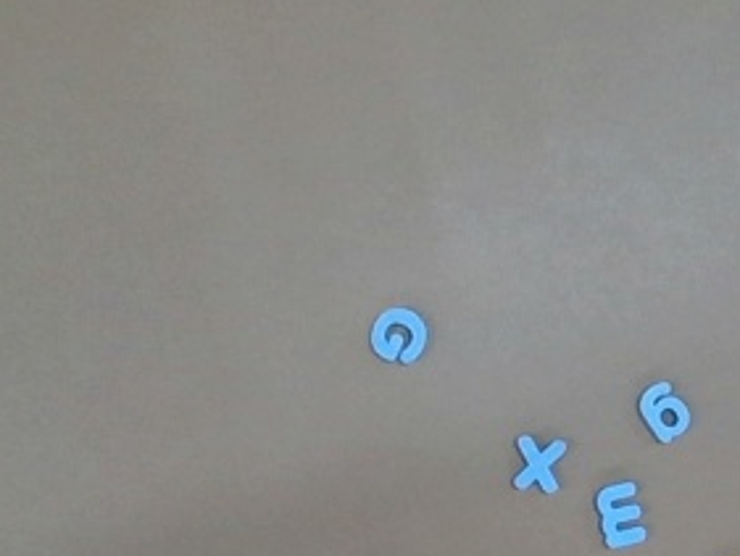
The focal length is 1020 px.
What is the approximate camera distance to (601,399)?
0.594 metres

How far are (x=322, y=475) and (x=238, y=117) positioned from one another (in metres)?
0.216

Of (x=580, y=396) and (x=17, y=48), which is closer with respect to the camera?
(x=580, y=396)

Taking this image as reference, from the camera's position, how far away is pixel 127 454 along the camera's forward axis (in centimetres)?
61.8

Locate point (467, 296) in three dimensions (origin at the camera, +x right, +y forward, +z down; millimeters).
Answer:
(58, 606, 11)

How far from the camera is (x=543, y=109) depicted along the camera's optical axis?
0.607m

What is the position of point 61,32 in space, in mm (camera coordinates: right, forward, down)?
(-176, 637, -139)

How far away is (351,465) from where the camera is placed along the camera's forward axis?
0.606m

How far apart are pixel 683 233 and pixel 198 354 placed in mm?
295

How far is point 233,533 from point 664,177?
0.332m

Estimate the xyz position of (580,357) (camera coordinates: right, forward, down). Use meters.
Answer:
(0.125, 0.597, 0.047)

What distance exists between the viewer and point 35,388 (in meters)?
0.626

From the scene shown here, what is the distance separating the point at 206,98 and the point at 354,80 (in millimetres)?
87

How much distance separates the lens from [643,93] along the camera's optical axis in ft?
1.972

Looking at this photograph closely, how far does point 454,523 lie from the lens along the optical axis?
0.597 meters

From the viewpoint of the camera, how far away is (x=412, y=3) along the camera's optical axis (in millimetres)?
618

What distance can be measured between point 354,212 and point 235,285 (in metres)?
0.082

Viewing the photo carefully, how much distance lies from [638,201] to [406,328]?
15.6 centimetres

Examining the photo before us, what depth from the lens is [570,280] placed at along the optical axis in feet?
1.970
